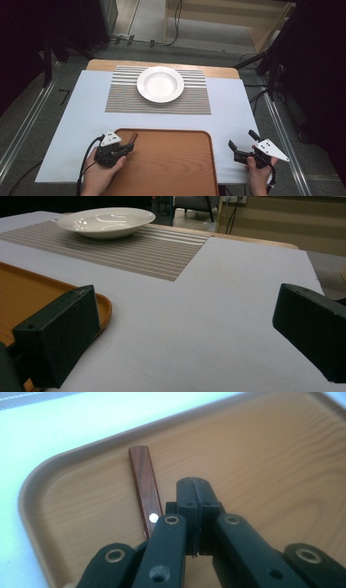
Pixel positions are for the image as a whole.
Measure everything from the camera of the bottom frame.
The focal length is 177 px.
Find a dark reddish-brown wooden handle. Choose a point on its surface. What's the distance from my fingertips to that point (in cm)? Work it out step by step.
Where the fingertips would meet: pixel (189, 500), depth ≈ 11.2 cm
Dark reddish-brown wooden handle: pixel (145, 487), depth ≈ 13.0 cm
Forward = object depth − fingertip depth = 13.0 − 11.2 = 1.8 cm
Right of the fingertips ≈ -3.0 cm
Down from the fingertips ≈ -0.8 cm
Total distance = √(forward² + right² + down²) = √(1.8² + (-3.0)² + (-0.8)²) = 3.6 cm
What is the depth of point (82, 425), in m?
0.157
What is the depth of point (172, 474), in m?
0.151
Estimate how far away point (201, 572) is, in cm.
11.9
